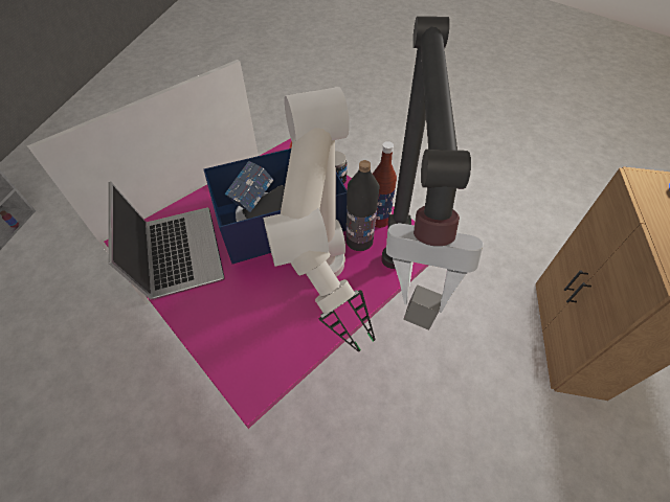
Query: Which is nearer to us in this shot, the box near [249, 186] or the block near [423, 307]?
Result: The block.
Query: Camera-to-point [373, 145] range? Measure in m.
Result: 2.80m.
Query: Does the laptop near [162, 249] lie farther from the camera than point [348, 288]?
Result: Yes.
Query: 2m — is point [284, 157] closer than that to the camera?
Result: Yes.
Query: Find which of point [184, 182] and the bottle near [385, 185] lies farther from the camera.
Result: Point [184, 182].
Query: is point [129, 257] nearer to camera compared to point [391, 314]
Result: Yes.
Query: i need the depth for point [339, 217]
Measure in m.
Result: 1.22m.
